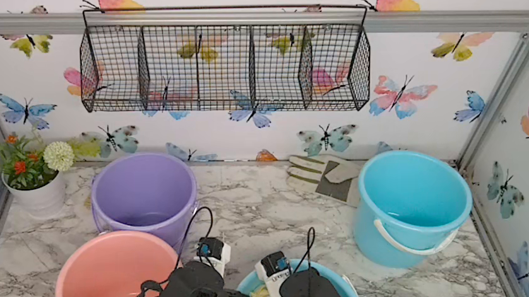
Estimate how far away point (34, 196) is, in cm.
106.9
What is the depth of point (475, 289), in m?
1.006
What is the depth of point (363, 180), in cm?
95.5
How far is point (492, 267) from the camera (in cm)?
105.7
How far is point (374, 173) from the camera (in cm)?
97.7
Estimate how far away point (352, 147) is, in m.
1.246
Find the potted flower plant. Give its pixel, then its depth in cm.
(31, 174), 102.0 cm
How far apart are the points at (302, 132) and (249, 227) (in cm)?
29.7
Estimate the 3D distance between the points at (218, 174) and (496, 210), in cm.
68.1
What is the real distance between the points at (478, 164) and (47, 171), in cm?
106.9
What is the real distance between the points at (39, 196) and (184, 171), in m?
0.343
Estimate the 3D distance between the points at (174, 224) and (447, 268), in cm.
61.1
